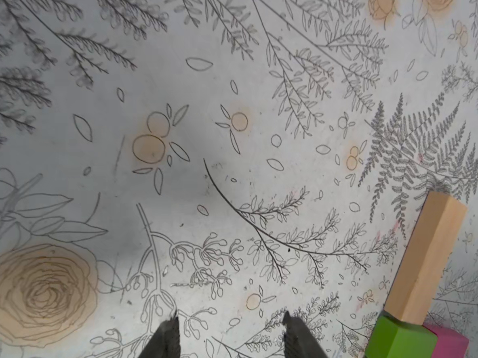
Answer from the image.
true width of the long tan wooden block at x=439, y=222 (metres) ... 0.029
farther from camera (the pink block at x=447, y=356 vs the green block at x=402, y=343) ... pink block
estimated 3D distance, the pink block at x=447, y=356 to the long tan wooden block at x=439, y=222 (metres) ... 0.127
